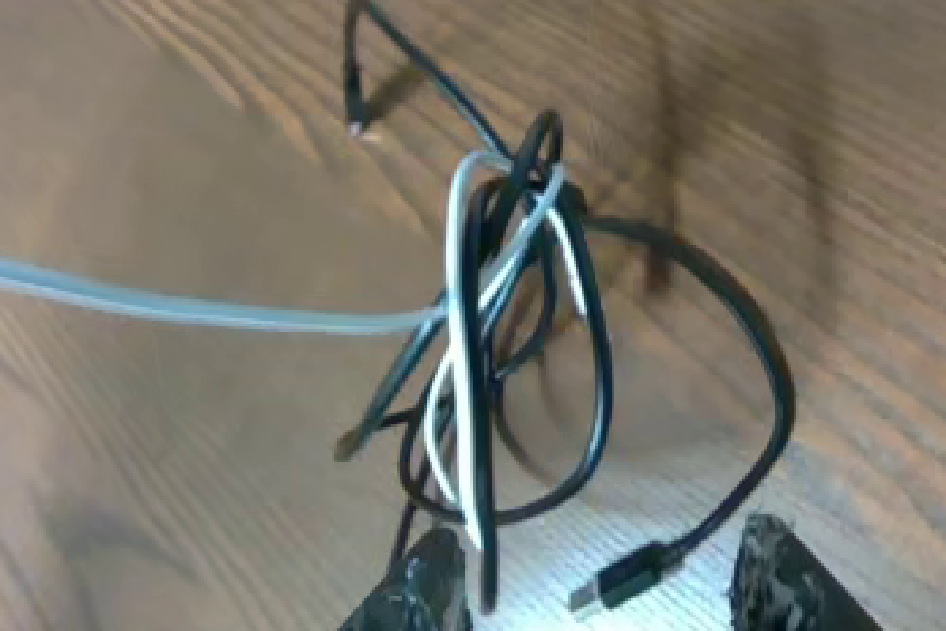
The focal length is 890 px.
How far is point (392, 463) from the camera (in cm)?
35.7
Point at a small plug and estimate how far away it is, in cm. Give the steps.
Location: (637, 569)
Edge pixels: (571, 609), (670, 552)
Size in pixels = √((670 - 571)² + (609 - 552)²) = 114 px
Real size ≈ 4.2 cm
Depth = focal length · real size / size in pixels = 890 · 4.2 / 114 = 32.8 cm
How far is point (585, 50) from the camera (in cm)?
35.6
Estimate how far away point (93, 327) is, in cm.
44.3
